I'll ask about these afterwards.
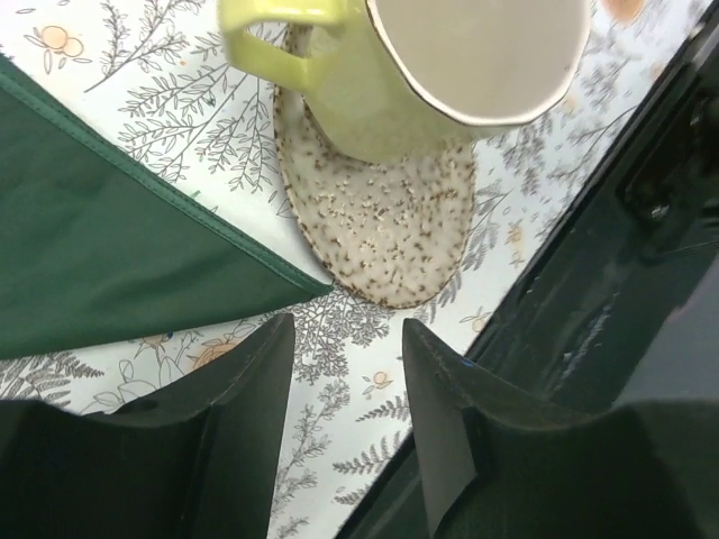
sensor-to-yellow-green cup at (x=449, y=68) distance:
0.173 m
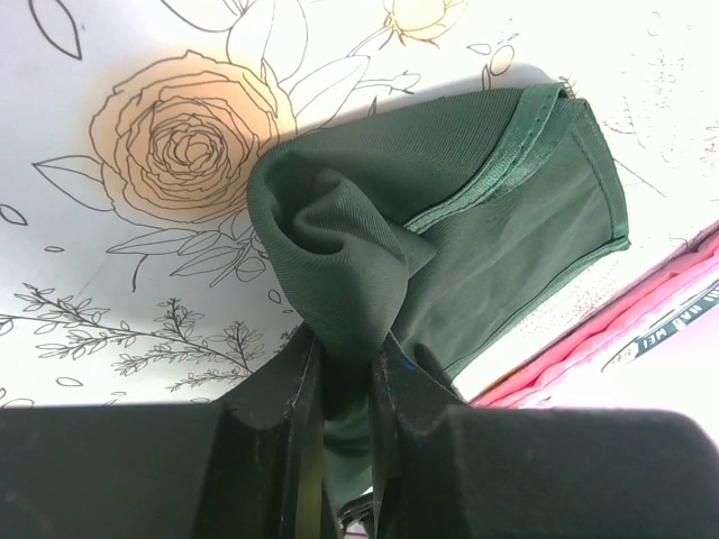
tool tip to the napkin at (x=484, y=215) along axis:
0.031 m
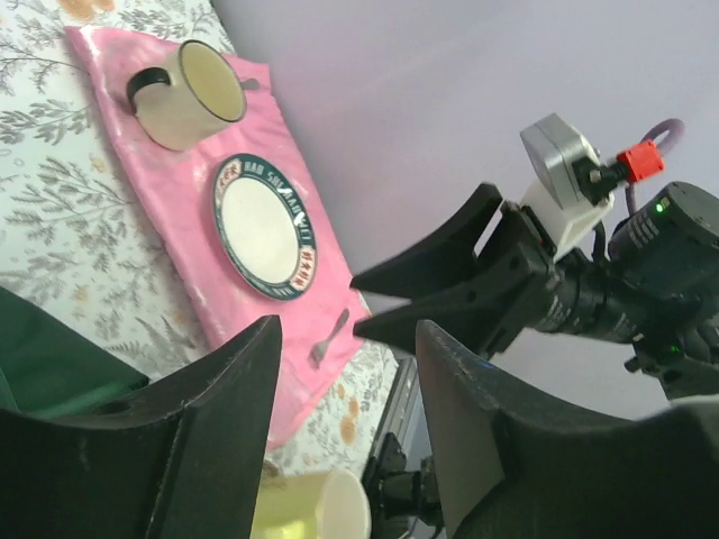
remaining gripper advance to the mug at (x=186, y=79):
0.326 m
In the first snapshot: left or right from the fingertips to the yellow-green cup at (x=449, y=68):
right
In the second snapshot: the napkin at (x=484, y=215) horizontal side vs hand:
right
